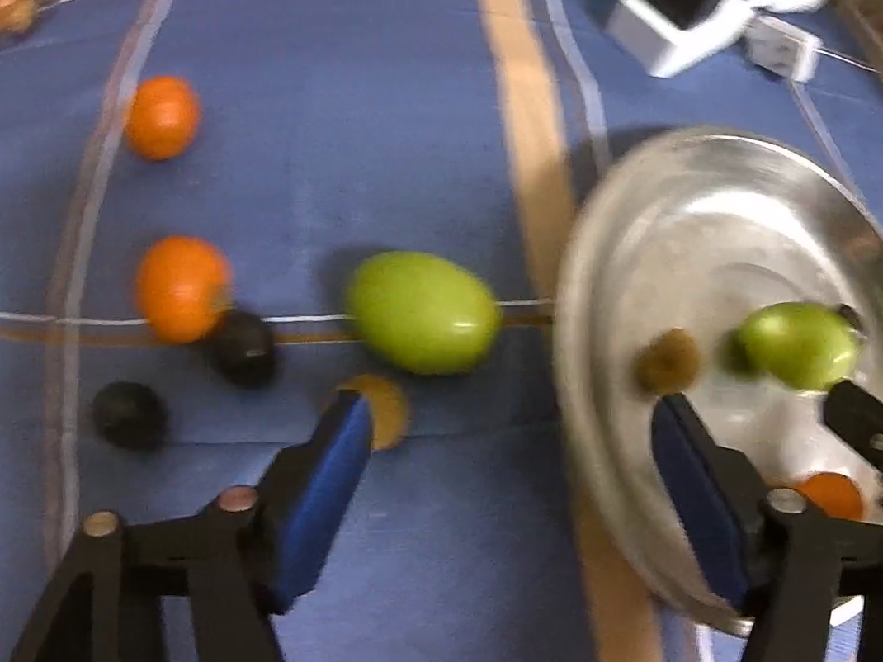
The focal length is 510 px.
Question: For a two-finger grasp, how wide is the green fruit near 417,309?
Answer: 0.050 m

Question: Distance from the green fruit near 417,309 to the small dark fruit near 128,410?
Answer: 0.104 m

